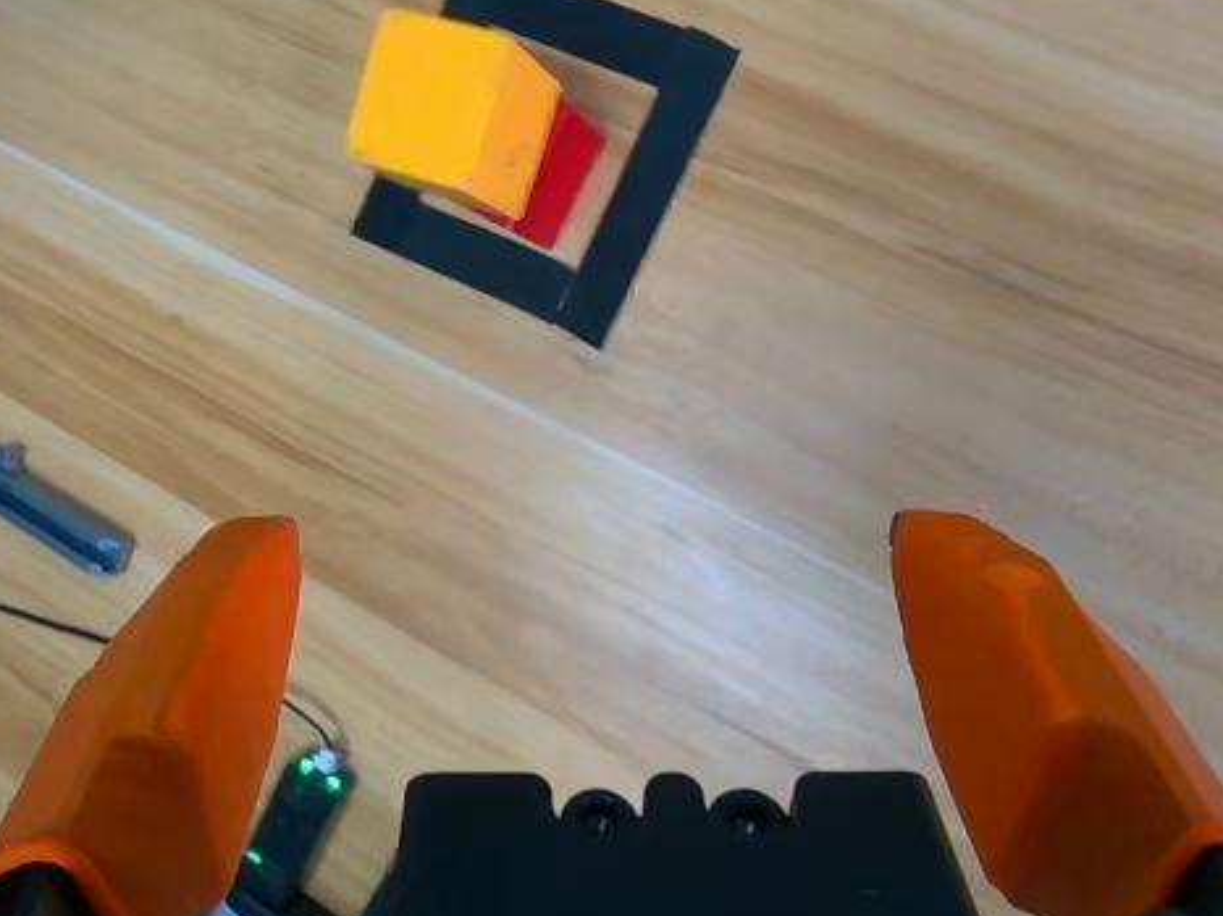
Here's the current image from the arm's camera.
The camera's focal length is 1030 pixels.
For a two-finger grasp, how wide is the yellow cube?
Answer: 5.3 centimetres
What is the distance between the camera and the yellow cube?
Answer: 26.4 centimetres
